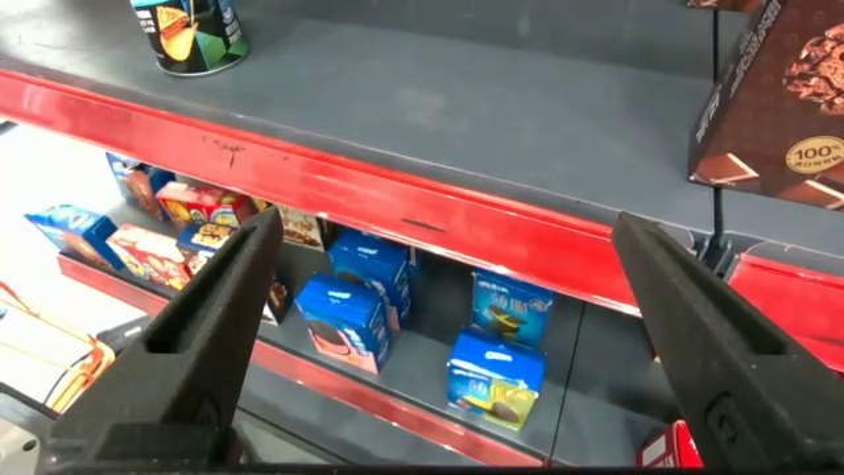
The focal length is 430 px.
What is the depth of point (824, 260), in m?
0.180
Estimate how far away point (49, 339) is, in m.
0.744
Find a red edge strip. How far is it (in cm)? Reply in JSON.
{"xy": [441, 430], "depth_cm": 58.4}
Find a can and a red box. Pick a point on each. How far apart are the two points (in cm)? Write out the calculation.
Can: pixel (191, 28), depth ≈ 29.1 cm
Red box: pixel (194, 203), depth ≈ 66.9 cm
Difference in the image plane ≈ 21.6 cm
Depth difference = 66.9 - 29.1 = 37.8 cm
Total distance = √(difference in the image plane² + depth difference²) = √(21.6² + 37.8²) = 43.5 cm
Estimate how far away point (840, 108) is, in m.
0.167
